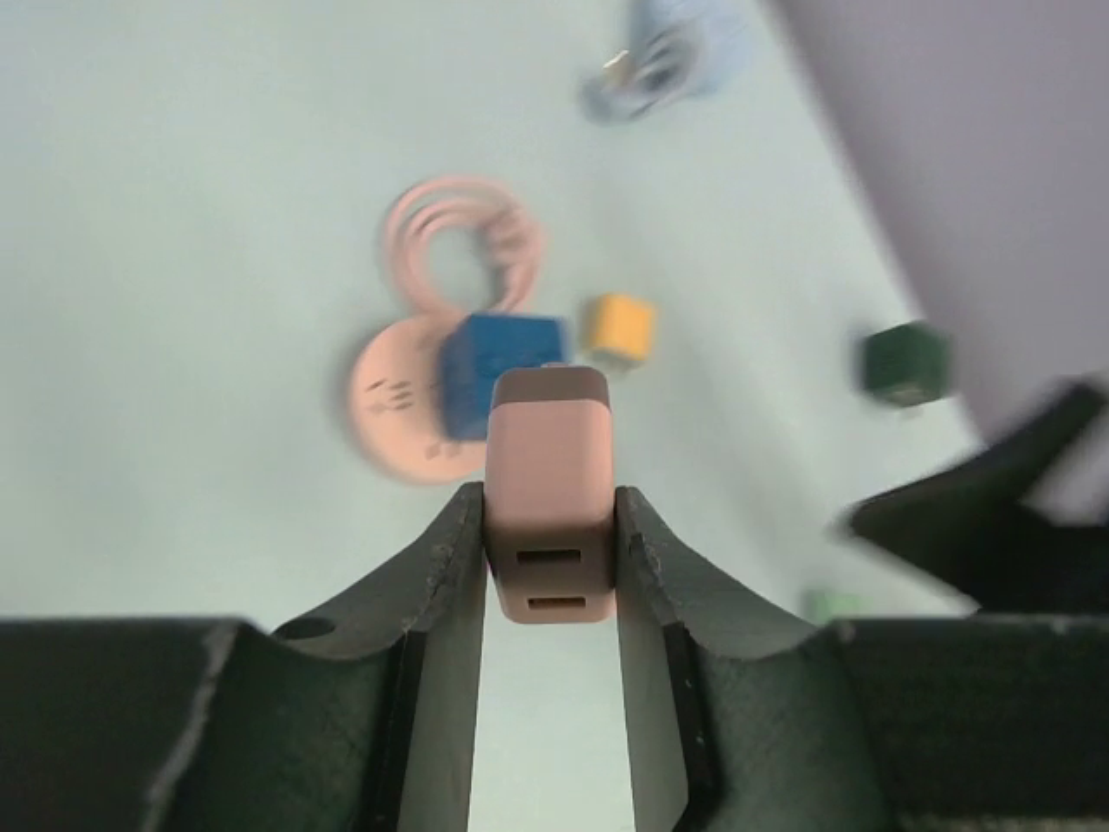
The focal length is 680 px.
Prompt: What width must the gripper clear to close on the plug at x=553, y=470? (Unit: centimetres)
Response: approximately 2.5cm

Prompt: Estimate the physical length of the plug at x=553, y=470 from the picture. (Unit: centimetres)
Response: approximately 5.5cm

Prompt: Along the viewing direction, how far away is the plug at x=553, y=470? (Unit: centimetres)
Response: approximately 13.2cm

